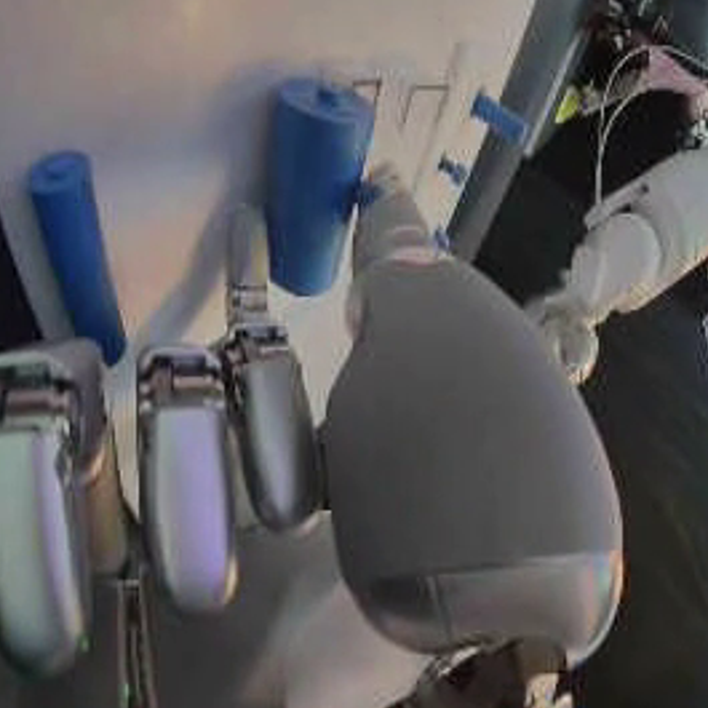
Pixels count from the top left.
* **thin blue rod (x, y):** (x=73, y=247)
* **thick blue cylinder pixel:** (x=321, y=180)
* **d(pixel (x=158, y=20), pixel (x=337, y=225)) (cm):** 7.8
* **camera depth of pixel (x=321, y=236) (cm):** 12.3
